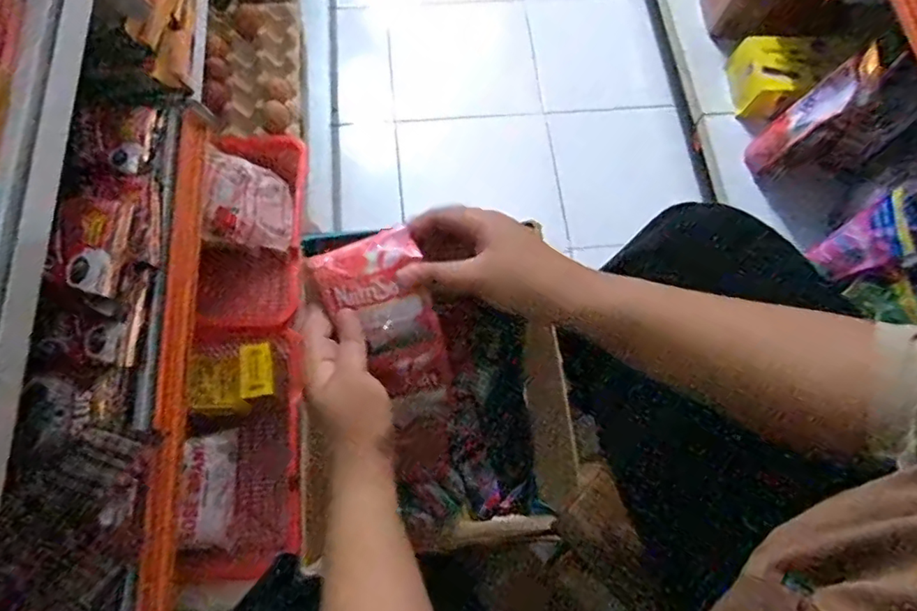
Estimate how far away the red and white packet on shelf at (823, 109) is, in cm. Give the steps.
Opposite edges: (751, 173), (882, 64)
Real span ~ 25.9 cm
Apparent span = sqrt((882 - 751)**2 + (173 - 64)**2) = 170 px
Focal length ~ 560 px
Distance from the camera = focal length * real span / apparent span = 560 * 25.9 / 170 = 85.3 cm
